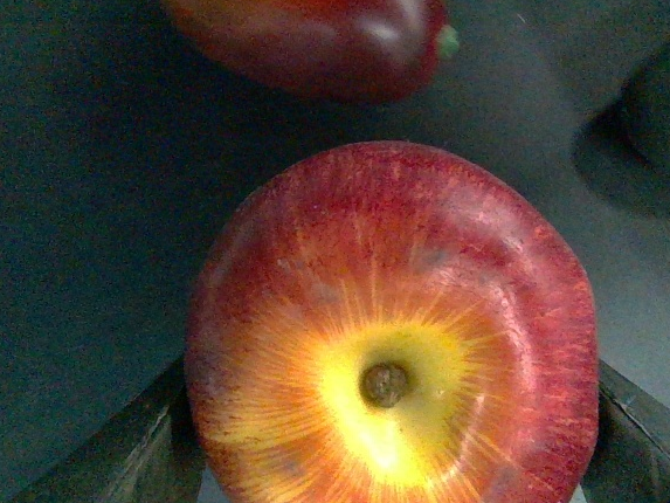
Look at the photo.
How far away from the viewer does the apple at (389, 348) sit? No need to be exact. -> Roughly 7 centimetres.
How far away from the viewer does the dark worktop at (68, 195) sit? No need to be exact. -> Roughly 19 centimetres.
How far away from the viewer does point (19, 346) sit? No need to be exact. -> Roughly 17 centimetres.
